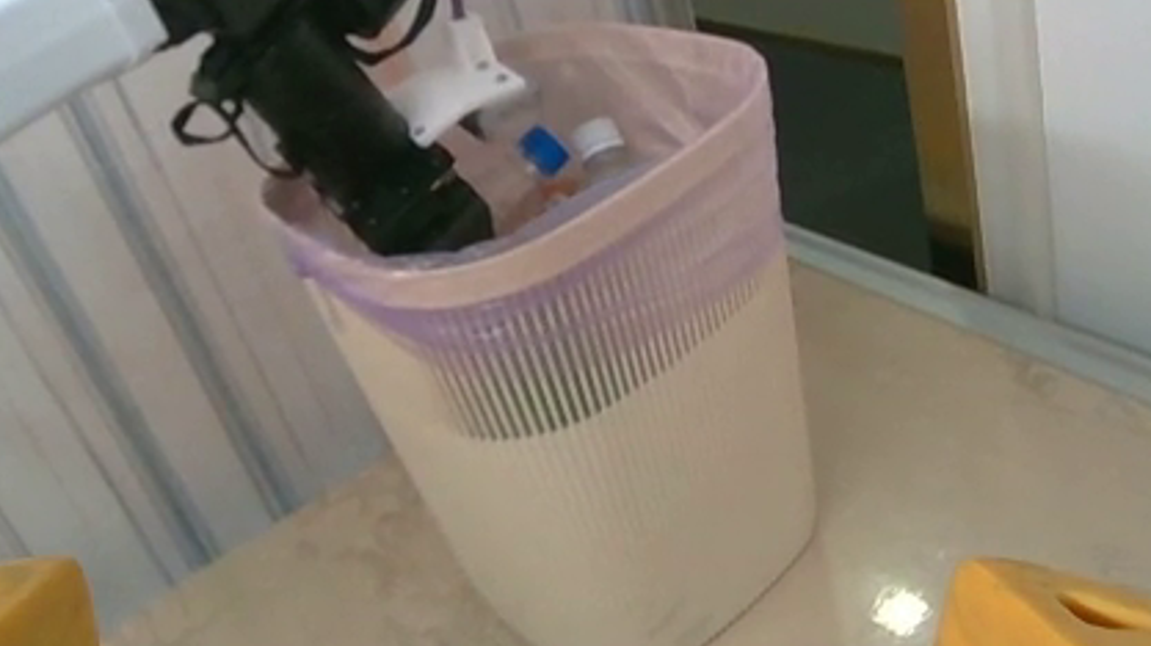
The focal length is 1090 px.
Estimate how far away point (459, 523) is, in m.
0.598
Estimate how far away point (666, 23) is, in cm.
94.4
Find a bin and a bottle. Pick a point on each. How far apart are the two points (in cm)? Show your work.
Bin: at (583, 376), depth ≈ 50.4 cm
Bottle: at (603, 147), depth ≈ 67.5 cm
Offset across the image ≈ 11.9 cm
Depth offset = 67.5 - 50.4 = 17.1 cm
Distance = √(offset across the image² + depth offset²) = √(11.9² + 17.1²) = 20.8 cm
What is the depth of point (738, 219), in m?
0.531
